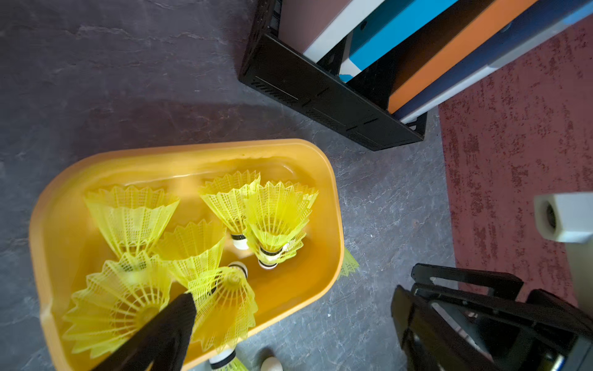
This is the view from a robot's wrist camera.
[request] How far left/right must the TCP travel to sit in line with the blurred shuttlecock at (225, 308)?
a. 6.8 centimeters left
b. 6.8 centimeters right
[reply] a. 6.8 centimeters left
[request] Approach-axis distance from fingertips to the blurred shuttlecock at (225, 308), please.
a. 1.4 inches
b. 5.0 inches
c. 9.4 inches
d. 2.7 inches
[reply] d. 2.7 inches
